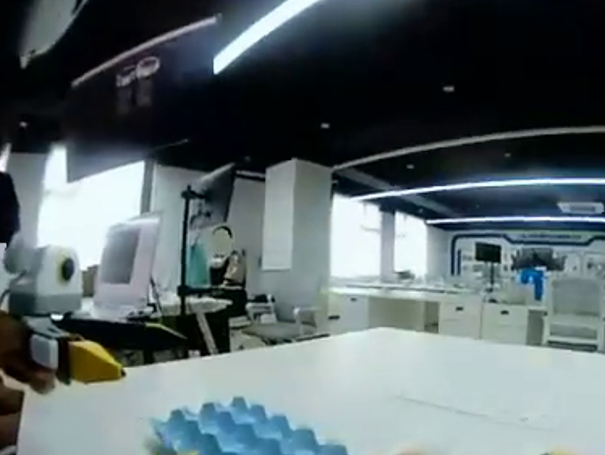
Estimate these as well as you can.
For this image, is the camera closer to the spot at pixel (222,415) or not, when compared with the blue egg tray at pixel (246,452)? no
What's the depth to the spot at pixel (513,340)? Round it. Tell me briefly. Around 2.1 m.
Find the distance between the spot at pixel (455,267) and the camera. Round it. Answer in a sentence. The depth is 6.1 m.
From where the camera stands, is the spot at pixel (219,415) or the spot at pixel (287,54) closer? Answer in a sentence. The spot at pixel (219,415) is in front.
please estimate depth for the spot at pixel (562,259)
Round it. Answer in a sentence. Its depth is about 5.1 m.
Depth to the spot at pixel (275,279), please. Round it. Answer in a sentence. The spot at pixel (275,279) sits about 4.7 m away.
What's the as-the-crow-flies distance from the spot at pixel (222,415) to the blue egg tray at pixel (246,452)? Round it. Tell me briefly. 0.1 m or so.
